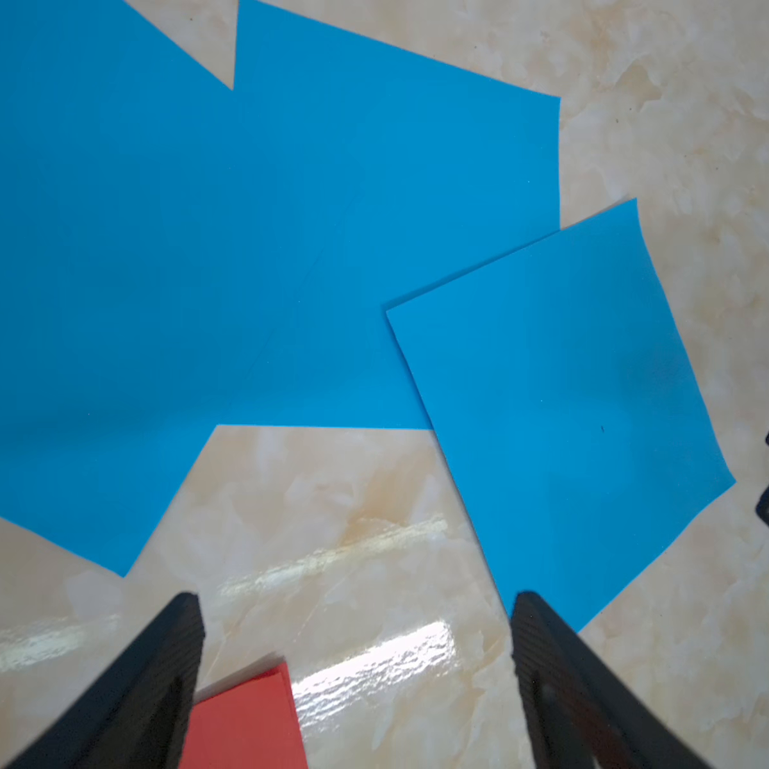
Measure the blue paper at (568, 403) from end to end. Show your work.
True size: about 19.2 cm
Opposite edges: (509, 255), (638, 574)
Size in the image = sqrt((638 - 509)^2 + (574 - 255)^2) = 344 px
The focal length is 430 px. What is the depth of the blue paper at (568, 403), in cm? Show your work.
Distance from the camera = focal length * true size / size in the image = 430 * 19.2 / 344 = 24.0 cm
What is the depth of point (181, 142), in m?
0.189
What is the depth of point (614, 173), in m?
0.277
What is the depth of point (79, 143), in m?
0.176
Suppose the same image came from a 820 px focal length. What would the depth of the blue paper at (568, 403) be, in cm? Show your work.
Distance from the camera = focal length * true size / size in the image = 820 * 19.2 / 344 = 45.8 cm
